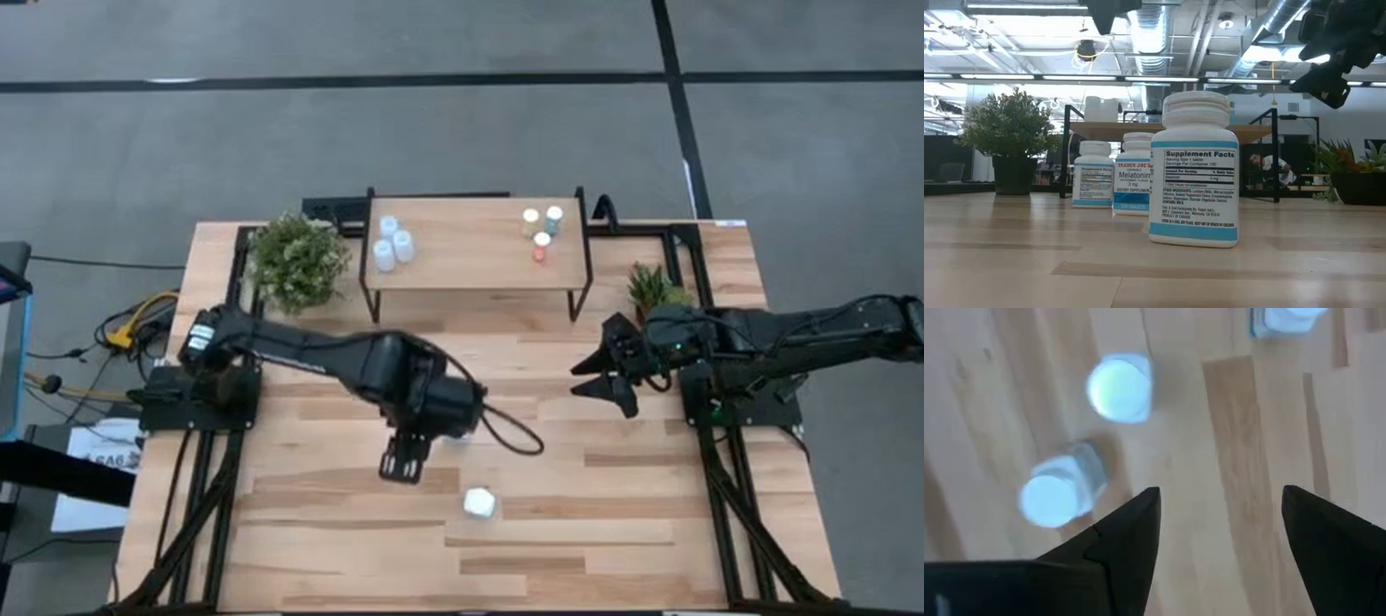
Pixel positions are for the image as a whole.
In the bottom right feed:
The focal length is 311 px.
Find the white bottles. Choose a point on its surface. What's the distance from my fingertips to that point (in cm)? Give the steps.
Where the fingertips would meet: pixel (1221, 501), depth: about 11.0 cm
White bottles: pixel (1118, 389), depth: about 19.1 cm
Ahead = object depth - fingertip depth = 19.1 - 11.0 = 8.1 cm
Right of the fingertips: about -5.6 cm
Down from the fingertips: about -5.5 cm
Straight-line distance = sqrt(ahead^2 + right^2 + down^2) = sqrt(8.1^2 + (-5.6)^2 + (-5.5)^2) = 11.3 cm
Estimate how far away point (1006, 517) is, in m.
0.293
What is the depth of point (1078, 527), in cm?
29.9
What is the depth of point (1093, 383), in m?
0.190
